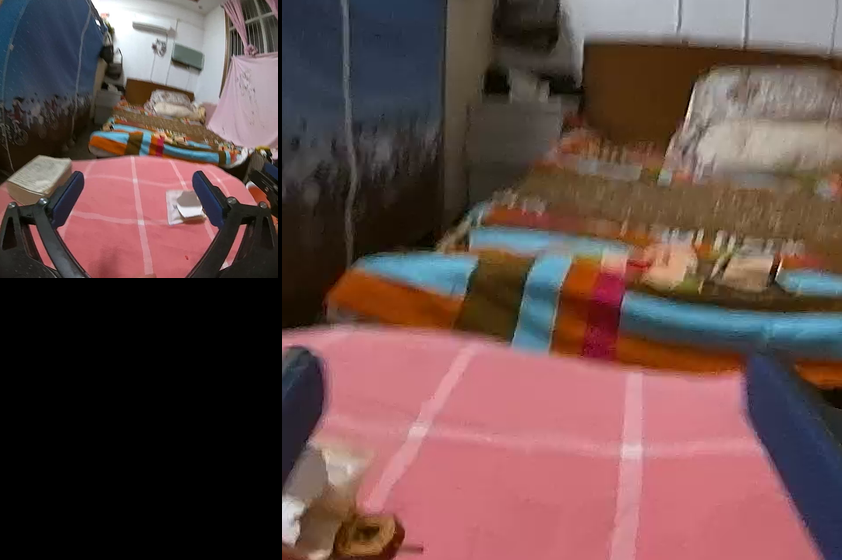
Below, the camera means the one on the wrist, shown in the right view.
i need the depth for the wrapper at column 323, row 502 around 0.180 metres
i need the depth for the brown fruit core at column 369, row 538 around 0.180 metres
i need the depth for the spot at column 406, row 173 around 1.582 metres
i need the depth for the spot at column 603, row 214 around 1.216 metres
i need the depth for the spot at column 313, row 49 around 1.049 metres
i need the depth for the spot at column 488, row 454 around 0.244 metres
